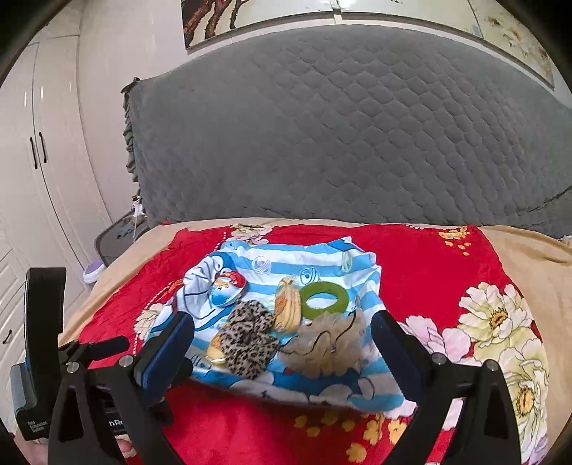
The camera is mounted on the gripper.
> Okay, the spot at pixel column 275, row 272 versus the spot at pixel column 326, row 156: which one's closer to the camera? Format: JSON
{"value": "spot at pixel column 275, row 272"}
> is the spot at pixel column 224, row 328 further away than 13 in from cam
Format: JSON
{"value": false}
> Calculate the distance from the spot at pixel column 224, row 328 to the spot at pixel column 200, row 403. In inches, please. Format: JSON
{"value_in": 4}
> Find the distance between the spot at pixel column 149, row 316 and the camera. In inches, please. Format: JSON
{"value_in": 13}
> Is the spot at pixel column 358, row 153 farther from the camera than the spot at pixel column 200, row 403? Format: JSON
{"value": true}
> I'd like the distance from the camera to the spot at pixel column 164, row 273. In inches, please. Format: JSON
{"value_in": 17}
